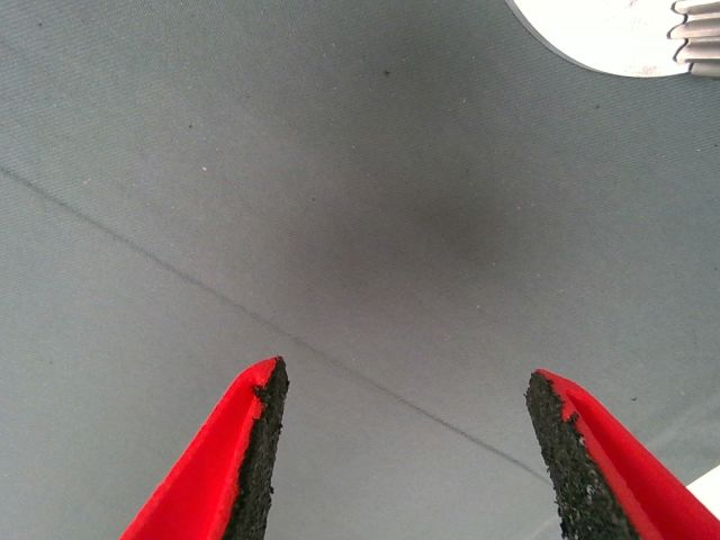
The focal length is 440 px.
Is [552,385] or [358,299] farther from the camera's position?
[358,299]

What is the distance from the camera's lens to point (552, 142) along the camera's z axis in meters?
0.166

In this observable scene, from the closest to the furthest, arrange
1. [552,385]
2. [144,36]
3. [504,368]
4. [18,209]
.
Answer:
[552,385], [144,36], [18,209], [504,368]

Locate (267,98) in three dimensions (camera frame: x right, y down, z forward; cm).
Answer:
(-3.5, -6.2, 15.3)

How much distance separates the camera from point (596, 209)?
7.02 inches

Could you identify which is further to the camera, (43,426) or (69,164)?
(43,426)

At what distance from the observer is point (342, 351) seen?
20.2cm

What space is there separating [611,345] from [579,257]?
5.4cm

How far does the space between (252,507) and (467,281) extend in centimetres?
14.0

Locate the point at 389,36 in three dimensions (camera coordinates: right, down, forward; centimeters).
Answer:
(0.8, -8.1, 14.7)

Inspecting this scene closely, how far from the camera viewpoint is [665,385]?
0.221 metres

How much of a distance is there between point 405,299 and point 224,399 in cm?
12.3

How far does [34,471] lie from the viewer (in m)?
0.225

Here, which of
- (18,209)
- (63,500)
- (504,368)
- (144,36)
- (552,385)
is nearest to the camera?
(552,385)

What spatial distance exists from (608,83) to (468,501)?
224mm

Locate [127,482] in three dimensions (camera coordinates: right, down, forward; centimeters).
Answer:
(-12.8, 11.1, 23.1)

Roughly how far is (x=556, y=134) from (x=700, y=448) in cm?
20.4

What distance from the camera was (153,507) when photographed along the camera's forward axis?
0.195ft

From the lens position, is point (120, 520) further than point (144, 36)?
Yes

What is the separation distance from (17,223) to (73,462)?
0.427 feet

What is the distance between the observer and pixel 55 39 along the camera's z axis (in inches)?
5.62

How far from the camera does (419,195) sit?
17.2 centimetres

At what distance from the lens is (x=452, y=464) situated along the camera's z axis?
0.238 metres
